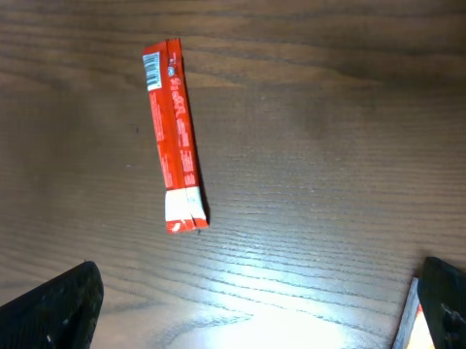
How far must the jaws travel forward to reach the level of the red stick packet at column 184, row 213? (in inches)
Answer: 5.7
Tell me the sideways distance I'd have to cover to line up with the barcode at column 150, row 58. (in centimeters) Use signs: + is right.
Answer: -8.7
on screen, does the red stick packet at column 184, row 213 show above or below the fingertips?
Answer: above
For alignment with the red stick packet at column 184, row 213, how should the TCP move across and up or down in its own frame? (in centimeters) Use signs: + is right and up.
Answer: [-5.7, -6.4]
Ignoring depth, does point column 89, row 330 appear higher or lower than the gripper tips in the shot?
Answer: lower
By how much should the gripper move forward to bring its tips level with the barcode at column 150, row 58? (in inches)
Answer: 8.0
